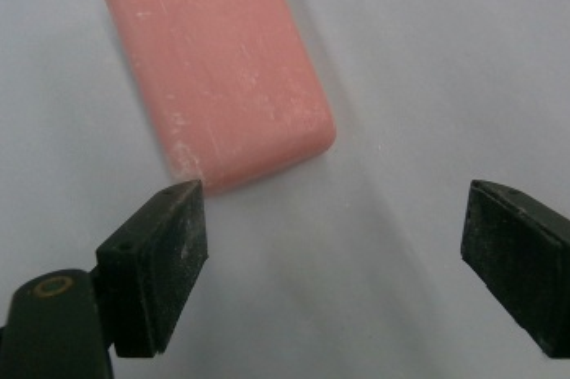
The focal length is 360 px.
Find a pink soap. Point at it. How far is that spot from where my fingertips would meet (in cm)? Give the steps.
Where the fingertips would meet: pixel (334, 203), depth ~ 11.2 cm
Pink soap: pixel (234, 97), depth ~ 10.3 cm
Forward = object depth - fingertip depth = 10.3 - 11.2 = -0.9 cm
Right of the fingertips ~ -3.0 cm
Down from the fingertips ~ -3.1 cm
Straight-line distance = sqrt(forward**2 + right**2 + down**2) = sqrt((-0.9)**2 + (-3.0)**2 + (-3.1)**2) = 4.4 cm
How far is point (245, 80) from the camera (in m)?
0.10
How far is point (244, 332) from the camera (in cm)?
12.2
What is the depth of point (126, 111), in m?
0.13
